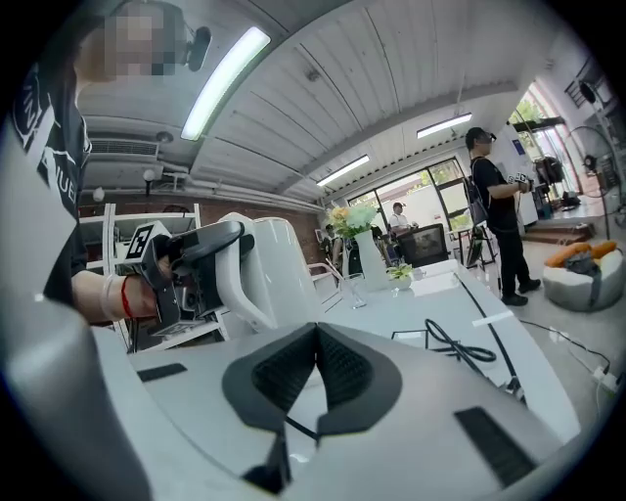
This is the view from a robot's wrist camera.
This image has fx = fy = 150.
Input: Locate the kettle with one point.
Output: (278, 263)
